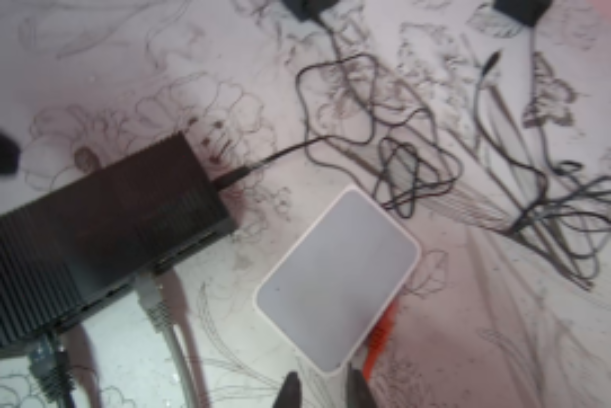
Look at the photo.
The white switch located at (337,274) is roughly 7.0 centimetres across.
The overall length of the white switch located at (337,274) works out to 10.4 centimetres.
